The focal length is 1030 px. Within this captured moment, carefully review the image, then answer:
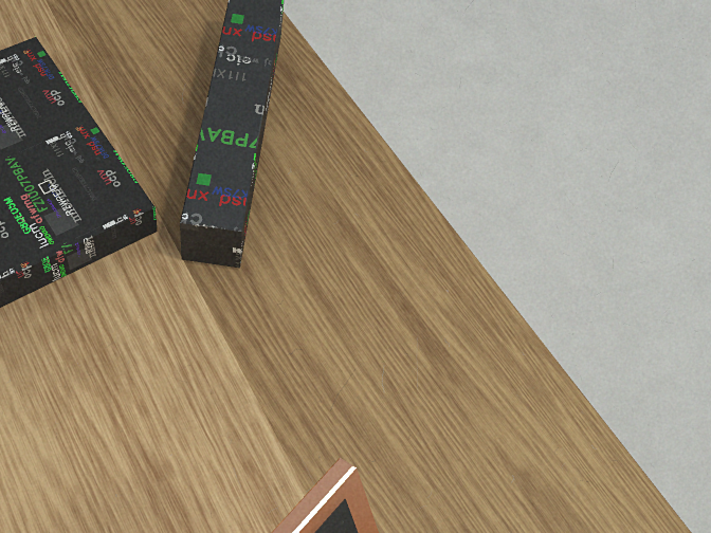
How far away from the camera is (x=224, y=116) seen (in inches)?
24.62

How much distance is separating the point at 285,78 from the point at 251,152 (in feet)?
0.359

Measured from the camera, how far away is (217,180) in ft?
1.973

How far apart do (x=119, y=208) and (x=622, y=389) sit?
938 mm

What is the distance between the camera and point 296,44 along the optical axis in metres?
0.721

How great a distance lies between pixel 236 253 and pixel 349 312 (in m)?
0.076

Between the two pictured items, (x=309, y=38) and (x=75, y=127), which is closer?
(x=75, y=127)

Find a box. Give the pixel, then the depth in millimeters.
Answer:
[232, 134], 619 millimeters

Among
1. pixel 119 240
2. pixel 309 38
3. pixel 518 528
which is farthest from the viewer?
pixel 309 38

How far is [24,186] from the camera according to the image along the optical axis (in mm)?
600

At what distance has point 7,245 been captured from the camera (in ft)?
1.900

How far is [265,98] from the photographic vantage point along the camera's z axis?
0.637m

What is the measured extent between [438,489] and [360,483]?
0.687ft

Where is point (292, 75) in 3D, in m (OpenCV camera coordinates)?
(-0.043, -0.131, 0.707)

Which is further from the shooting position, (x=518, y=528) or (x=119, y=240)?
(x=119, y=240)

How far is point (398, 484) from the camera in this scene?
1.862ft

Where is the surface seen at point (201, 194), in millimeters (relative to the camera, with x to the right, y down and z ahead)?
(-89, -42, 595)

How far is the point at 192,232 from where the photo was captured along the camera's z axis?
23.29 inches
